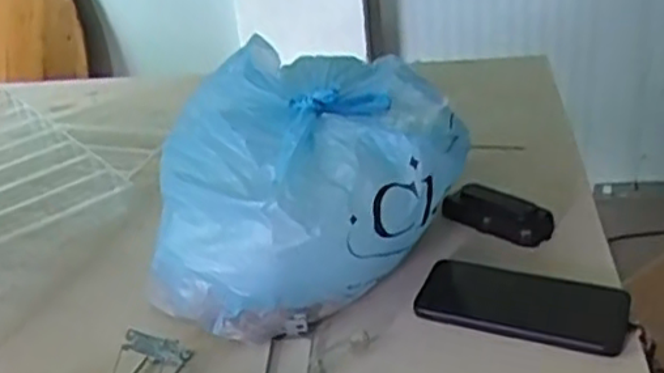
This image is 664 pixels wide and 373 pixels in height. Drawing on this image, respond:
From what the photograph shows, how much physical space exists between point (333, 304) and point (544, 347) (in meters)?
0.17

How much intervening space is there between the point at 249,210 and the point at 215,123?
0.12 m

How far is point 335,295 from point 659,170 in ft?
5.65

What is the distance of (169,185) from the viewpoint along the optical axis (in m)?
0.69

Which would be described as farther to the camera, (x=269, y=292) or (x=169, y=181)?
(x=169, y=181)

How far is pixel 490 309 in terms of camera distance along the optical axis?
677 millimetres

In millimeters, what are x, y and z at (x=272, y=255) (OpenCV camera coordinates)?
(-47, 55, 610)

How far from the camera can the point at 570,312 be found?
65.5 cm

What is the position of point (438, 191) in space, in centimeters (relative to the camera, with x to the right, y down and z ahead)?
(8.7, 0.4, 63.6)

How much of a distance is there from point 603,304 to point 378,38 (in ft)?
5.67

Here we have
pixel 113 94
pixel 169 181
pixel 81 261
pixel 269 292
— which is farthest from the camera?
pixel 113 94

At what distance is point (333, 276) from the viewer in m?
0.64

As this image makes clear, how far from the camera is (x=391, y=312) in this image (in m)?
0.67

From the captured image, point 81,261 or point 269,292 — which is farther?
point 81,261

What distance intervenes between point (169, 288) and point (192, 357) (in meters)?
0.07

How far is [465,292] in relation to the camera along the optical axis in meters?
0.70

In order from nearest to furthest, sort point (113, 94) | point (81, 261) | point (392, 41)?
point (81, 261)
point (113, 94)
point (392, 41)

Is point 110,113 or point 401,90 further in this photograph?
point 110,113

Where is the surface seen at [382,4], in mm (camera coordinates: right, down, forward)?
(150, -544, 2321)

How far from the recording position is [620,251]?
1.95 m

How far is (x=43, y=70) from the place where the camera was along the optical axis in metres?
2.00

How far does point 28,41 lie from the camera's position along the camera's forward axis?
1957 mm

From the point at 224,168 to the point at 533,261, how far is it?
0.30 meters
